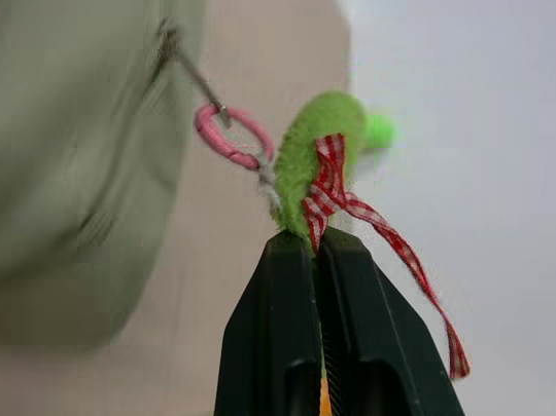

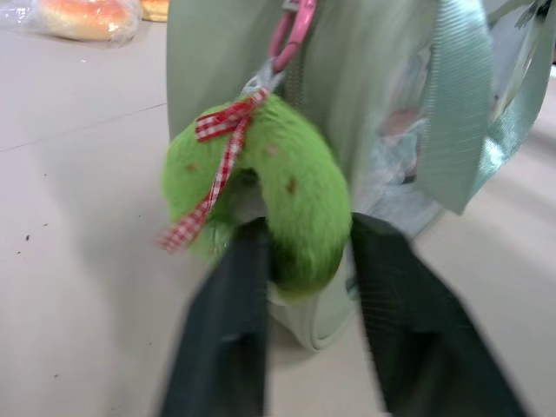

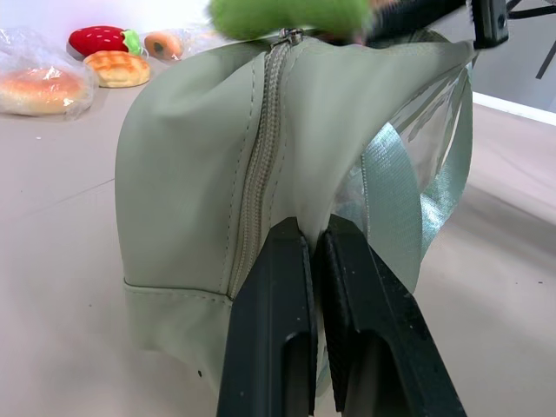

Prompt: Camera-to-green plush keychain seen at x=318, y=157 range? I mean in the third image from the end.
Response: 96 mm

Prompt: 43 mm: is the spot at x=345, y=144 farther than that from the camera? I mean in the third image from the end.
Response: Yes

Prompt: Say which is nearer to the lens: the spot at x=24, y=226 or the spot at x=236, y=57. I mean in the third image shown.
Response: The spot at x=236, y=57

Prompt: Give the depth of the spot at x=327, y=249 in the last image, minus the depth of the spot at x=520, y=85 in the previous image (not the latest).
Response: -130 mm

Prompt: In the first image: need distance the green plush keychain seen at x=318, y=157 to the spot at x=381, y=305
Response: 40 mm

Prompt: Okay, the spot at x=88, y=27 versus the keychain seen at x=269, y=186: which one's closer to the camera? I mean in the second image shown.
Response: The keychain seen at x=269, y=186

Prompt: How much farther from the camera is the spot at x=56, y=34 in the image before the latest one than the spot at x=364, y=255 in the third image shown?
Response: 284 mm

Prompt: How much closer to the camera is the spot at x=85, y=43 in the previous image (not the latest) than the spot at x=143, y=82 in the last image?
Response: 117 mm

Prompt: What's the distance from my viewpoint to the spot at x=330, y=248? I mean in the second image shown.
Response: 85 mm

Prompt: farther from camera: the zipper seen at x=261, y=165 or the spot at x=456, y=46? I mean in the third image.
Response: The spot at x=456, y=46

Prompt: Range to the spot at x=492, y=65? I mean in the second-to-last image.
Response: 126 mm

